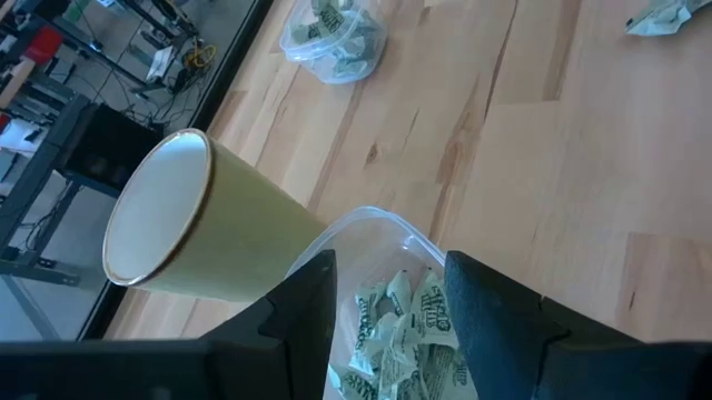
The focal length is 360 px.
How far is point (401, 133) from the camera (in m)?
0.280
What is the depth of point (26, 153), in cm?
242.6
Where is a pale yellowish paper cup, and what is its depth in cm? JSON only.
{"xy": [208, 237], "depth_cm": 18.1}
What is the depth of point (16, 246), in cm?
243.0
